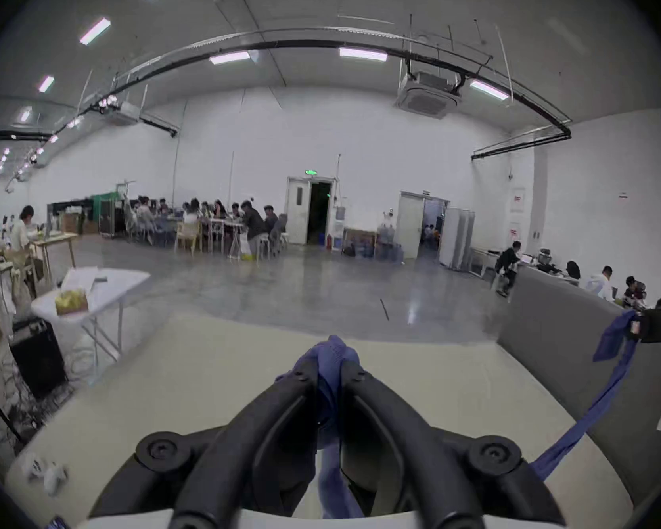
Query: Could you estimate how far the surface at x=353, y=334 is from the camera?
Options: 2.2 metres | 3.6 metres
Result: 2.2 metres
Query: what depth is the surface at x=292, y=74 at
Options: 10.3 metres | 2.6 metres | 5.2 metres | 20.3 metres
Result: 5.2 metres
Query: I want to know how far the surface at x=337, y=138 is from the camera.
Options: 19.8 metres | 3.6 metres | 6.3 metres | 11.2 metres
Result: 6.3 metres
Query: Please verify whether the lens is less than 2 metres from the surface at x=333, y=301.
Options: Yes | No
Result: No
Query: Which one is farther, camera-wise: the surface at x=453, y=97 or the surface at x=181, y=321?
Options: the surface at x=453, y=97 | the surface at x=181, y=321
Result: the surface at x=453, y=97
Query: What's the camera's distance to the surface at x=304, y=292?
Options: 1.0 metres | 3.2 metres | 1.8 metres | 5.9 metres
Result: 3.2 metres
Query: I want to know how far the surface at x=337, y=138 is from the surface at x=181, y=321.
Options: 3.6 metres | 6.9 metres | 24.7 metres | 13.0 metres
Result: 6.9 metres
